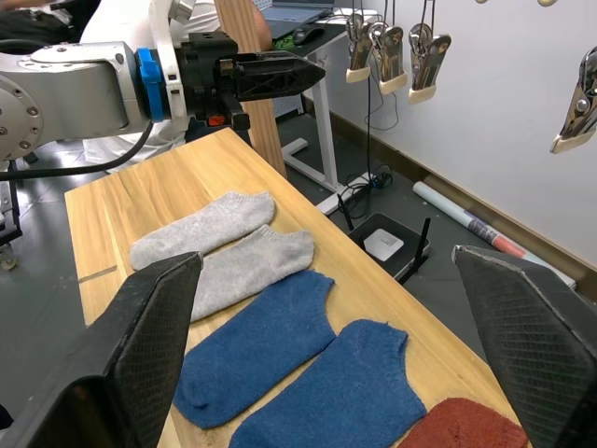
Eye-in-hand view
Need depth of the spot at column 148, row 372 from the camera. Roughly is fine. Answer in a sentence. Measured from the camera, the spot at column 148, row 372 is 7 centimetres away.
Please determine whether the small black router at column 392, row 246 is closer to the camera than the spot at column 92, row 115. no
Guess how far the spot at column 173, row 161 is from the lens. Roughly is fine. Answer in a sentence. Seen from the camera, the spot at column 173, row 161 lies at a depth of 61 centimetres.
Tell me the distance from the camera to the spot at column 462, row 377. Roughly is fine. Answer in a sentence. The spot at column 462, row 377 sits 30 centimetres from the camera.
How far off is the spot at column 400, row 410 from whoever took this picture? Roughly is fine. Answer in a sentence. In this image, the depth of the spot at column 400, row 410 is roughly 29 centimetres.
